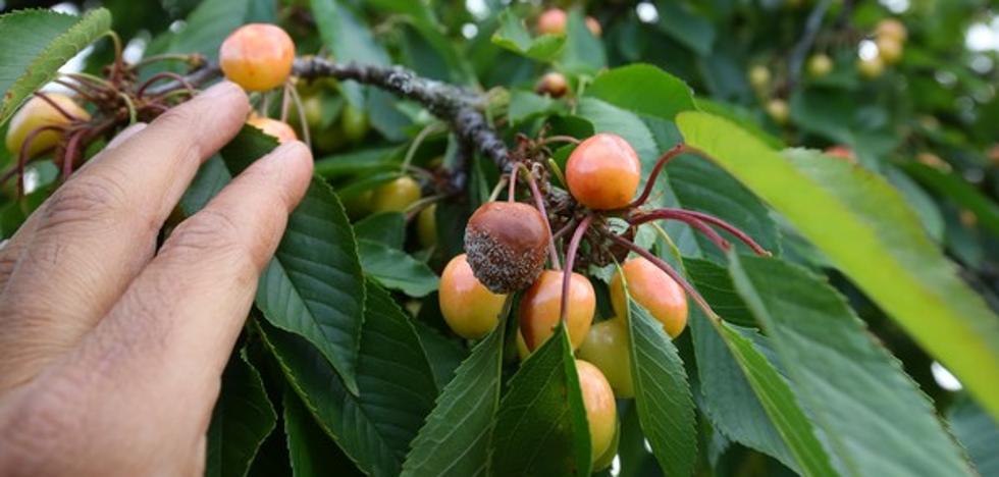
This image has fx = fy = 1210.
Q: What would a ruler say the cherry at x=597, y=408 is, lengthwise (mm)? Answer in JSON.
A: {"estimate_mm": 20}
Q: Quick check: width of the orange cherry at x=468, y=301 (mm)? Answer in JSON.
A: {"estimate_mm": 20}
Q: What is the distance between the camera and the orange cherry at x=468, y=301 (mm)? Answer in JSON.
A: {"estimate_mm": 294}
